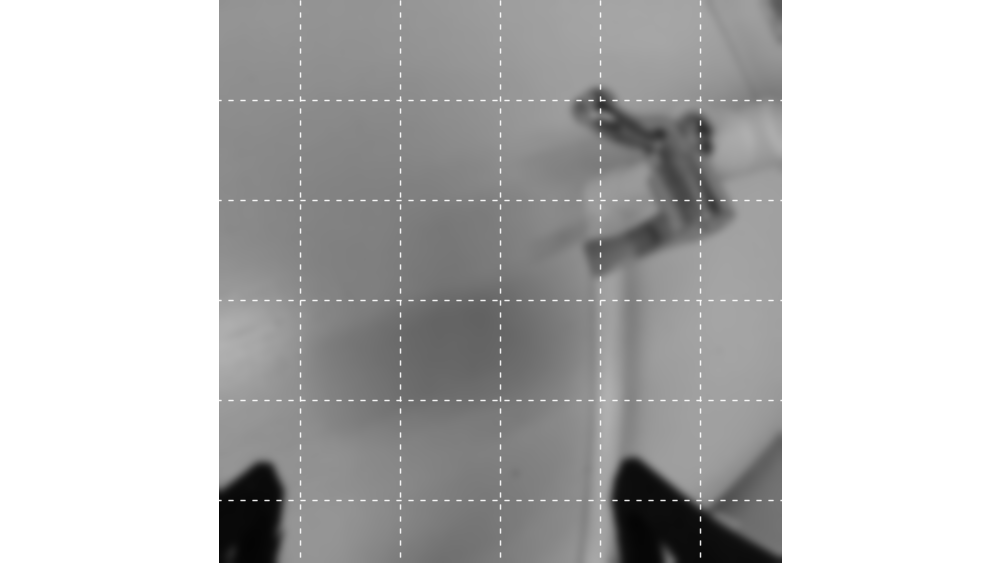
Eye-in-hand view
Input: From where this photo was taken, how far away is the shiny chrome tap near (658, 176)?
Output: 14.3 cm
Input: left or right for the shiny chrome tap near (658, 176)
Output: right
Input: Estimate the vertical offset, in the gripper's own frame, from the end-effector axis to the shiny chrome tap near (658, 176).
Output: 6.2 cm up
